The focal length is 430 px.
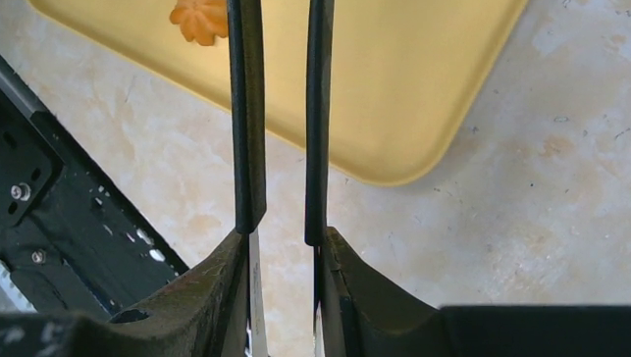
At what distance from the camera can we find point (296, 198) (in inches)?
10.35

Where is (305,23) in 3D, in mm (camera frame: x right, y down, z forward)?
(-6, -90, 244)

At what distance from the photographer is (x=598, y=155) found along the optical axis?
219 millimetres

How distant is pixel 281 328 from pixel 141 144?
0.156 meters

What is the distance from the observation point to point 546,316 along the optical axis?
1.36 inches

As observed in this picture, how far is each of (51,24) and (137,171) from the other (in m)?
0.130

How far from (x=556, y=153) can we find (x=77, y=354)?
0.241 m

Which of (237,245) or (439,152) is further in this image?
(439,152)

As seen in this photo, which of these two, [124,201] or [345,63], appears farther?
[124,201]

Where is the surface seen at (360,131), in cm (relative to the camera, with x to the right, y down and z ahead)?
(2.5, -2.6, 24.2)

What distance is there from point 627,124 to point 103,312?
1.122ft

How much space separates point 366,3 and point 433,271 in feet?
0.509

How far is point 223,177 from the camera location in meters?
0.275

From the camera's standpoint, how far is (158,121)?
28.4cm

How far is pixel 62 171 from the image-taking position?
0.306 metres

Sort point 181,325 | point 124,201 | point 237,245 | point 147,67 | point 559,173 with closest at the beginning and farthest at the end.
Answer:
point 181,325
point 237,245
point 559,173
point 147,67
point 124,201

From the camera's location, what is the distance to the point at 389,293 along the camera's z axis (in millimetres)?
87

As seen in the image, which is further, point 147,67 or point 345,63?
point 147,67

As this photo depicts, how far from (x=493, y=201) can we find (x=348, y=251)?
0.484ft

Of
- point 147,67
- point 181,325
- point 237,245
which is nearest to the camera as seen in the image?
point 181,325

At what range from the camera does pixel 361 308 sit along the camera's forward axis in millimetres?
77

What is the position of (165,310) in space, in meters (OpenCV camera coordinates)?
(-0.027, 0.024, 0.076)

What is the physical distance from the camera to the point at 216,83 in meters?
0.262
